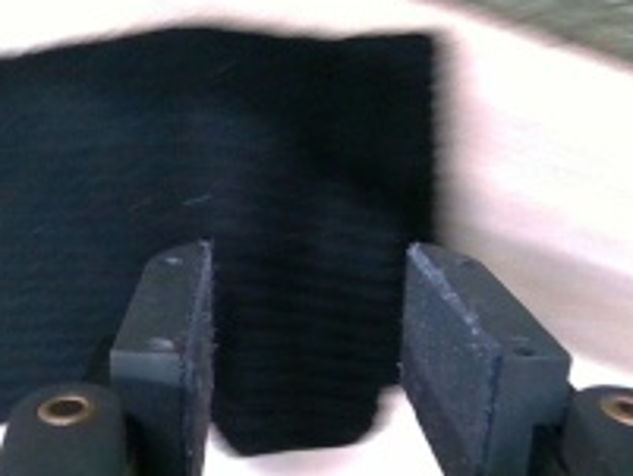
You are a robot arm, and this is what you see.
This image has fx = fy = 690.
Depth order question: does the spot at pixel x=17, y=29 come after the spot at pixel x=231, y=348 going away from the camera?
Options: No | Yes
Yes
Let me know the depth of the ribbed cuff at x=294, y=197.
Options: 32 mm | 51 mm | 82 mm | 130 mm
130 mm
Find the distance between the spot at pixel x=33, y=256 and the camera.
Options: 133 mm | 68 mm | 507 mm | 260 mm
133 mm
